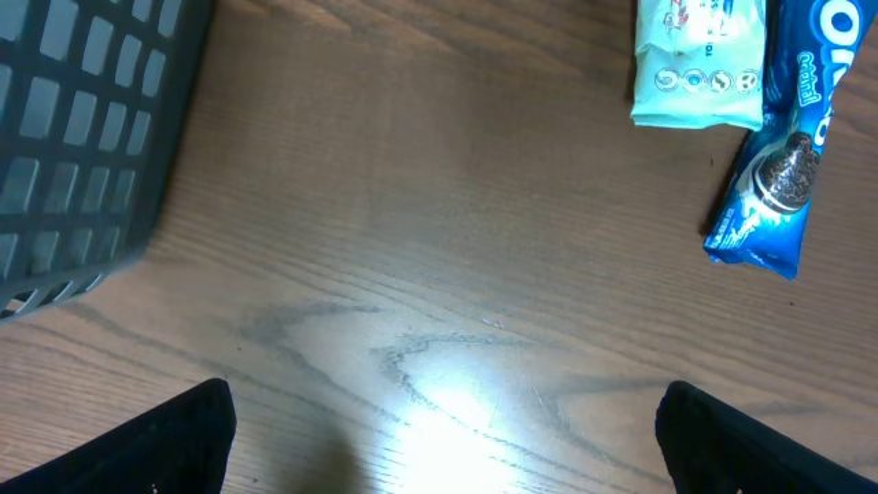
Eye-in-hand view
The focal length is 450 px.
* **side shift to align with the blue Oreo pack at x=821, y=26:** right 21.0 centimeters
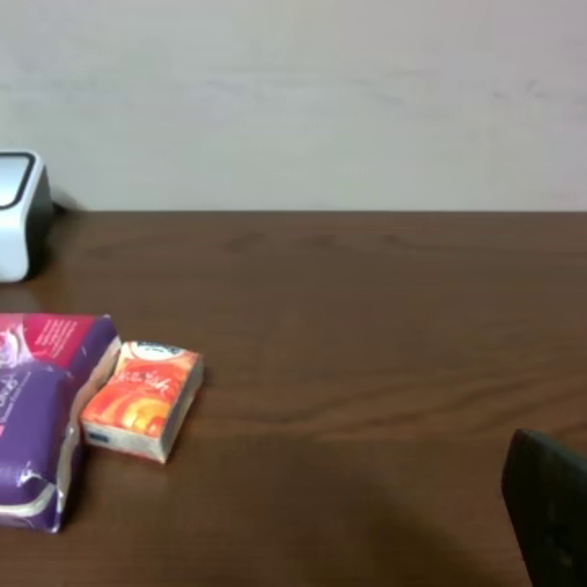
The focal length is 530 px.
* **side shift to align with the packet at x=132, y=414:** left 5.3 centimeters
